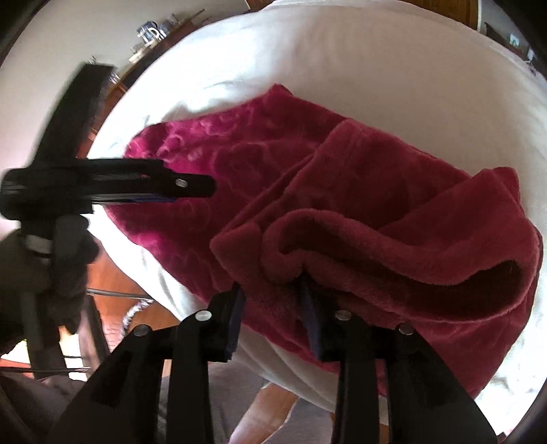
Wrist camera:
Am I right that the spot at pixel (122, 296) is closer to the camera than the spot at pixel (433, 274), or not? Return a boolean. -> False
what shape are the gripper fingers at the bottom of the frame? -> long, narrow and tapering
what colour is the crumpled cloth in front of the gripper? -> It's a dark pink or magenta.
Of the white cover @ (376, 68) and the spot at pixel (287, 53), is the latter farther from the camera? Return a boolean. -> True
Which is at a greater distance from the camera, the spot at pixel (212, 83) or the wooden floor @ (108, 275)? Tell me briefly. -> Looks like the wooden floor @ (108, 275).
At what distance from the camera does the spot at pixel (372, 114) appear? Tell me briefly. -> It's roughly 0.195 m from the lens.
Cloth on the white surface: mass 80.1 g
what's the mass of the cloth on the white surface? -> The cloth's mass is 80.1 g.
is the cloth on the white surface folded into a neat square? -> no, it's crumpled
